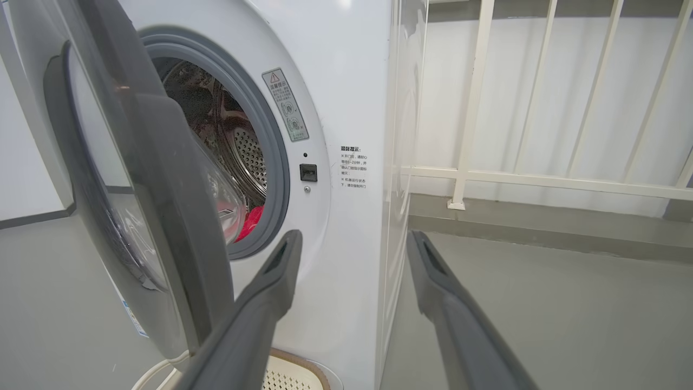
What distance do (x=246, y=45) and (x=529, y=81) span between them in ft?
3.99

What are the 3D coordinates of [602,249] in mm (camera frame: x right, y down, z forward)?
(977, 130, 961)

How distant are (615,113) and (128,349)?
1819mm

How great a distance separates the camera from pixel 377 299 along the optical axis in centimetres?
36.5

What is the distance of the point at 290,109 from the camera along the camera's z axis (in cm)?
31.1

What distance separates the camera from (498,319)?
709 mm

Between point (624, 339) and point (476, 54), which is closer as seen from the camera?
point (624, 339)

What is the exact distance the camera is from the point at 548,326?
0.69 meters

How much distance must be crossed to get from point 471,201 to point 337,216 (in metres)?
1.15

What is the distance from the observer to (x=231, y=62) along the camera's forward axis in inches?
12.21

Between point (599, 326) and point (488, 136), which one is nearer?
point (599, 326)

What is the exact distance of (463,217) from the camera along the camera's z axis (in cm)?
113.3

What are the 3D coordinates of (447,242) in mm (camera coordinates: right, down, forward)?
(420, 111, 1080)

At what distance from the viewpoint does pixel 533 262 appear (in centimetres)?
94.1

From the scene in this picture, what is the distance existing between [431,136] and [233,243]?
110.8 cm

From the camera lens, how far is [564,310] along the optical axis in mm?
731

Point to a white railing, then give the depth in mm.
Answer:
(471, 108), 1072 mm

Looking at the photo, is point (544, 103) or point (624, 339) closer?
point (624, 339)

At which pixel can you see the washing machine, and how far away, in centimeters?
[352,98], 26.8 centimeters
